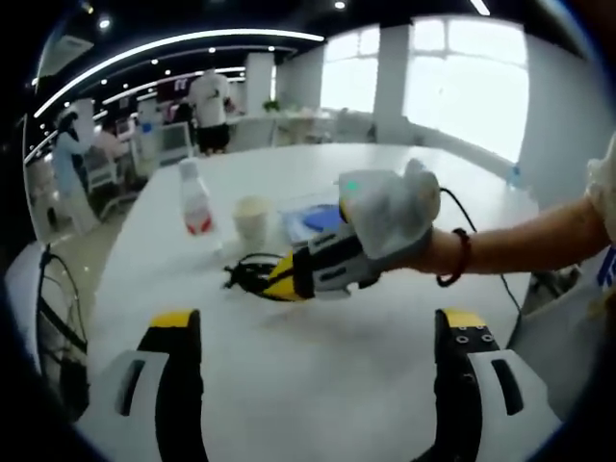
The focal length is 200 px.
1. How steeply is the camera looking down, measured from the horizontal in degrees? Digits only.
36
